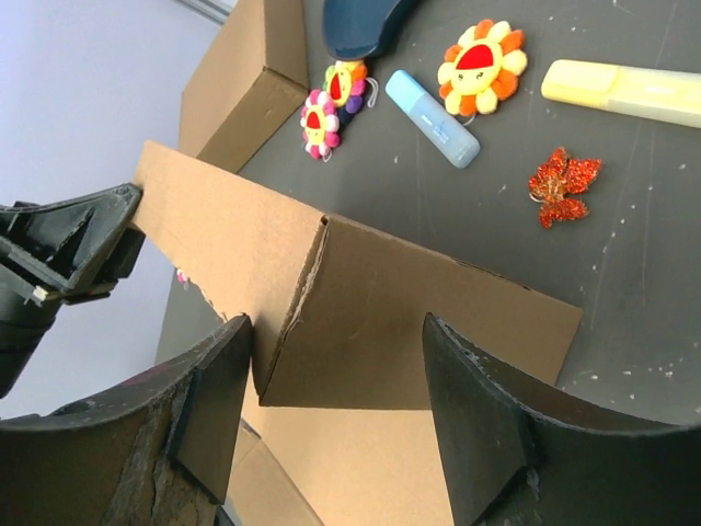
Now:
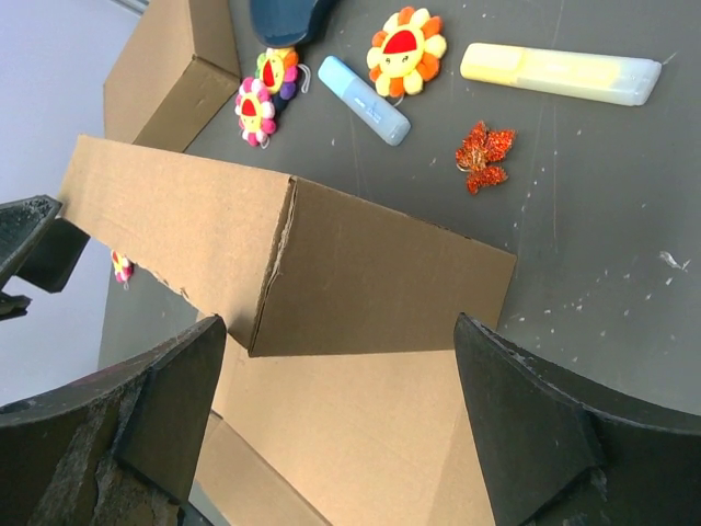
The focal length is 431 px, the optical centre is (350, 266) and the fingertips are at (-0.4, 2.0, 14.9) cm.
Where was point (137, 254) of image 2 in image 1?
[188, 268]
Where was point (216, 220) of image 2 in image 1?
[253, 248]
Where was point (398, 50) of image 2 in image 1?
[472, 66]
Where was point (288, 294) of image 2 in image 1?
[309, 342]
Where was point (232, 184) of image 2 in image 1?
[269, 213]
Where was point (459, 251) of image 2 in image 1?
[514, 302]
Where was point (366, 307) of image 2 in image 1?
[401, 360]
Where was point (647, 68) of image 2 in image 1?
out of view
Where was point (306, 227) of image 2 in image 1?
[335, 271]
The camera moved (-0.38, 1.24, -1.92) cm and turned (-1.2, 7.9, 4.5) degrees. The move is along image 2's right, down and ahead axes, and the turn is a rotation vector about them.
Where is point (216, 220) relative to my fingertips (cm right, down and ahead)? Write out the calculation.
In image 1: (253, 248)
Lens distortion: small
Corrected for the turn = (253, 248) rotated by (1.2, -7.9, -4.5) degrees = (187, 248)
Parallax in x = 187 − 216 = -29 px
Pixels from centre = 187 − 350 = -163 px
Depth = (focal length × move right − pixels from centre × move ahead) / parallax = (431 × (-0.38) − (-163) × (-1.92)) / (-29) = (-163.78 − 312.96) / (-29) = -476.74 / (-29) = 16.4 cm
Right of the camera = (x − centre x) × depth / focal length = (216 − 350) × 16.4 / 431 = -5.1 cm
Down from the camera = (y − centre y) × depth / focal length = (220 − 266) × 16.4 / 431 = -1.8 cm
From the fingertips = (right, down, depth) − fingertips = (-5.1, -1.8, 16.4) − (-0.4, 2.0, 14.9) = (-4.7, -3.8, 1.5) cm
Between the fingers? no
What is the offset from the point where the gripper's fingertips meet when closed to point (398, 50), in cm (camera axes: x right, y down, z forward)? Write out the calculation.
In image 1: (472, 66)
Lens distortion: small
Corrected for the turn = (472, 66) rotated by (1.2, -7.9, -4.5) degrees = (395, 54)
Parallax in y = 54 − 50 = 4 px, too small to triangulate
Depth by eye ≈ 32.3 cm
Right of the camera = (x − centre x) × depth / focal length = (398 − 350) × 32.3 / 431 = 3.6 cm
Down from the camera = (y − centre y) × depth / focal length = (50 − 266) × 32.3 / 431 = -16.2 cm
From the fingertips = (right, down, depth) − fingertips = (3.6, -16.2, 32.3) − (-0.4, 2.0, 14.9) = (4.0, -18.2, 17.4) cm
Between the fingers? no
